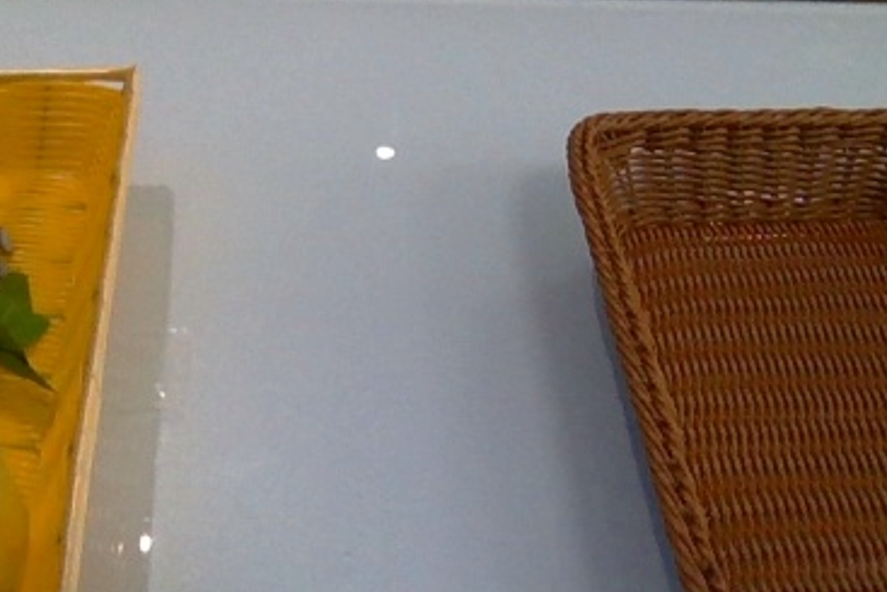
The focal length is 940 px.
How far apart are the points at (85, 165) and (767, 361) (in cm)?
42.0
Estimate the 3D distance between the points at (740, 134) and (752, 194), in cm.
4.0
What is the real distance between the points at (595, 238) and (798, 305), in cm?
13.9
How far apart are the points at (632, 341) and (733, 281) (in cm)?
13.8
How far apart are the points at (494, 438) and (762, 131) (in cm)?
26.0
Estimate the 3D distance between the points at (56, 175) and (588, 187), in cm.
33.4
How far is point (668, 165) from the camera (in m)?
0.576
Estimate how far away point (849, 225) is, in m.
0.585
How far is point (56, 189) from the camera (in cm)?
60.8
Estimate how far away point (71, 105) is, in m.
0.613
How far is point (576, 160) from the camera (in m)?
0.534
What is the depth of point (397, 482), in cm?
49.1
